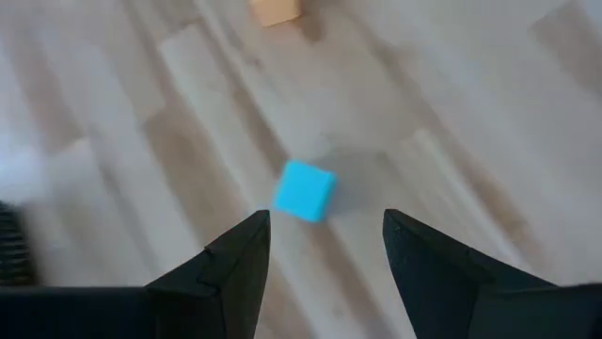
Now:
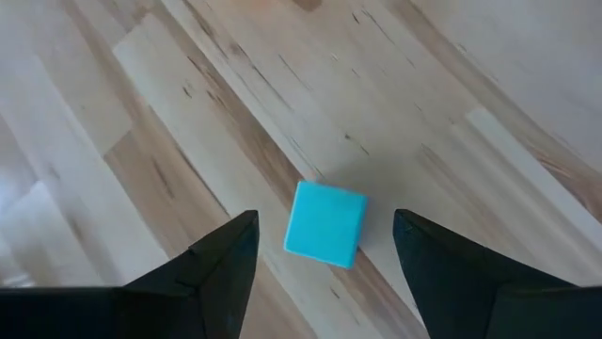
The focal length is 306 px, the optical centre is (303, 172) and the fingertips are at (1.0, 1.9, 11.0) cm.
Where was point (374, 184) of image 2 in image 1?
[343, 169]
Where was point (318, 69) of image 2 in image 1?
[314, 85]
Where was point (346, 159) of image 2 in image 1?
[323, 151]
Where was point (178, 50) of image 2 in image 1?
[209, 55]
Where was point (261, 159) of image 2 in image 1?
[263, 144]
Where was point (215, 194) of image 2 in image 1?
[226, 164]
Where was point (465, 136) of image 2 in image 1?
[411, 147]
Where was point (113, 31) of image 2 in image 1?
[161, 32]
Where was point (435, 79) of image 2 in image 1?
[396, 105]
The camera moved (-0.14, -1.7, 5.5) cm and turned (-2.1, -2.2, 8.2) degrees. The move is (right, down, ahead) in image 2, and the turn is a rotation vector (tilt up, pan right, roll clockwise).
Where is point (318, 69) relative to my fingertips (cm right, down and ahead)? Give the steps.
Match in image 1: (314, 85)
Lens distortion: small
With the camera's turn undone = (314, 85) rotated by (2.1, 2.2, -8.2) degrees = (312, 71)
Parallax in x = 312 − 318 = -6 px, too small to triangulate
Depth ≈ 15.9 cm
Right of the camera = (x − centre x) × depth ÷ focal length = (318 − 303) × 15.9 ÷ 306 = 0.8 cm
Down from the camera = (y − centre y) × depth ÷ focal length = (69 − 172) × 15.9 ÷ 306 = -5.4 cm
From the fingertips = (right, down, depth) − fingertips = (0.8, -5.4, 15.9) − (1.0, 1.9, 11.0) = (-0.2, -7.3, 4.9) cm
Is that point where the fingertips would close? no
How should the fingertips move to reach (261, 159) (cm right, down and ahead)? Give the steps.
Match in image 1: (263, 144)
Lens distortion: small
With the camera's turn undone = (263, 144) rotated by (2.1, 2.2, -8.2) degrees = (270, 138)
Parallax in y = 138 − 159 = -21 px
Pixels from centre = 138 − 172 = -34 px
Depth = (focal length × move down − pixels from centre × move ahead) ÷ parallax = (306 × (-1.7) − (-34) × 5.5) ÷ (-21) = (-520.2 − (-187)) ÷ (-21) = -333.2 ÷ (-21) = 15.9 cm
Right of the camera = (x − centre x) × depth ÷ focal length = (261 − 303) × 15.9 ÷ 306 = -2.2 cm
Down from the camera = (y − centre y) × depth ÷ focal length = (159 − 172) × 15.9 ÷ 306 = -0.7 cm
From the fingertips = (right, down, depth) − fingertips = (-2.2, -0.7, 15.9) − (1.0, 1.9, 11.0) = (-3.2, -2.6, 4.9) cm
Is that point where the fingertips would close? no
